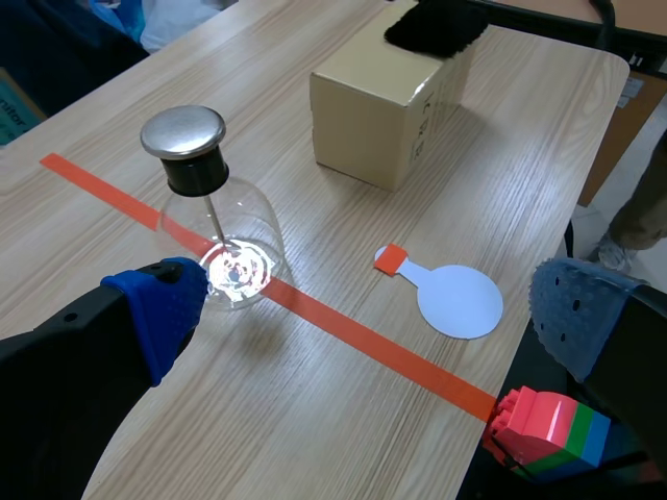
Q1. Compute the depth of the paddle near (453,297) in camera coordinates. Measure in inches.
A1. 13.6 in

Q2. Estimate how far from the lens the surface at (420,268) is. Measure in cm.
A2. 36.4 cm

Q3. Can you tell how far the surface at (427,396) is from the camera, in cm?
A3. 30.0 cm

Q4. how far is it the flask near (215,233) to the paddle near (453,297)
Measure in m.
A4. 0.199 m

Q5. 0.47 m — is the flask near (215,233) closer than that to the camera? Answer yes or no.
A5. yes

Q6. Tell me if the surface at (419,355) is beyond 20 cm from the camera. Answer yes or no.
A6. yes

